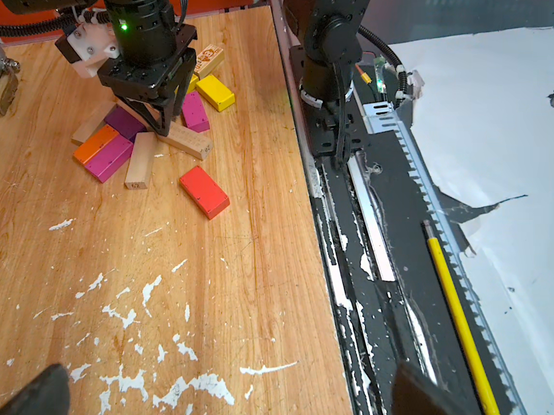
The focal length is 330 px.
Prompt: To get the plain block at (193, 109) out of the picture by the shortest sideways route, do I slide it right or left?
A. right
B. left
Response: B

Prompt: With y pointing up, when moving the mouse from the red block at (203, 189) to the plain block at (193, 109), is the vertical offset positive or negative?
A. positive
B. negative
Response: A

